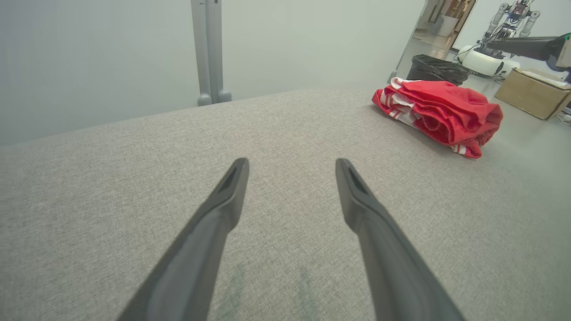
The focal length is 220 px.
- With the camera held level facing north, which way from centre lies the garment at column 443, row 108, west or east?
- East.
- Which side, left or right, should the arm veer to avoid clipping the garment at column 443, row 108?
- Left.
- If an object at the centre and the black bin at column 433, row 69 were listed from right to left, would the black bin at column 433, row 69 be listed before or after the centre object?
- Before.
